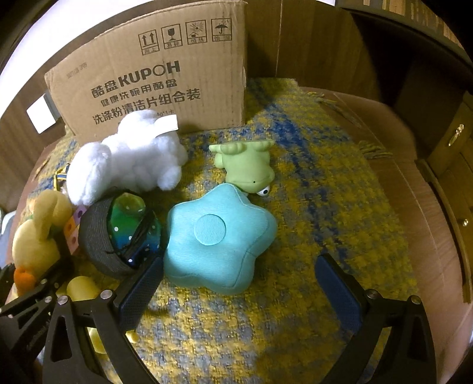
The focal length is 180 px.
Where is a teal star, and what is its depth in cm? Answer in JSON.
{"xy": [219, 239], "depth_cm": 11.1}
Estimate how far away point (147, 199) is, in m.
0.15
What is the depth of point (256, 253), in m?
0.11
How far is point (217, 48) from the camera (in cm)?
11.7
